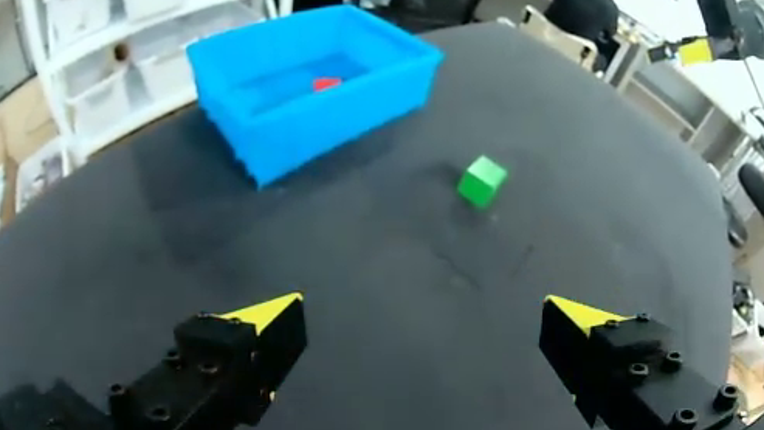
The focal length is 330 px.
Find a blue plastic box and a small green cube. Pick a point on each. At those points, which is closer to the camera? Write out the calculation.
Blue plastic box: pixel (256, 72), depth ≈ 33.4 cm
Small green cube: pixel (482, 179), depth ≈ 28.2 cm
Depths: 28.2 < 33.4
Closer to the camera: small green cube
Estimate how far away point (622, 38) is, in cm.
178.6
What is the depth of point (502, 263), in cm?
26.0
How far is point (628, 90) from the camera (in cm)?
222.0
